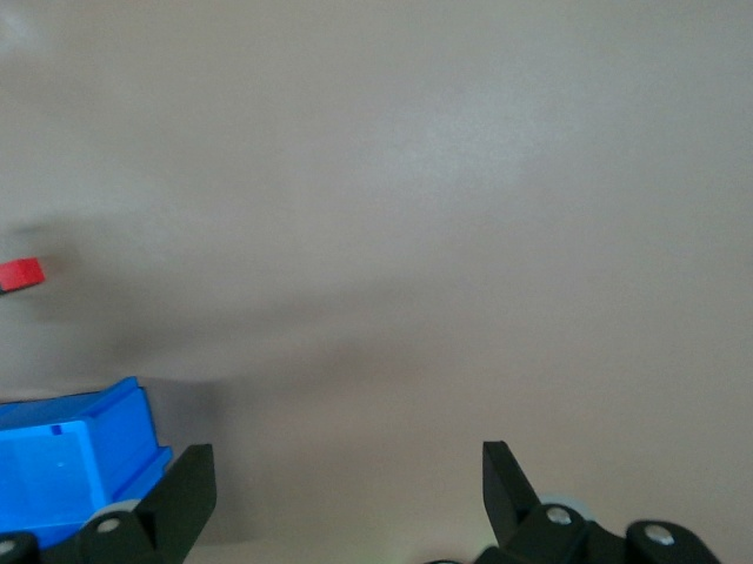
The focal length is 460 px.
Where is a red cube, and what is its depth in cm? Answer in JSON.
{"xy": [20, 275], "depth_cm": 62.4}
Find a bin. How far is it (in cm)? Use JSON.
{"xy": [71, 471], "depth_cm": 69.1}
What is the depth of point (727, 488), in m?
0.644
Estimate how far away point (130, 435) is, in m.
0.625
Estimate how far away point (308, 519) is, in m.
0.697
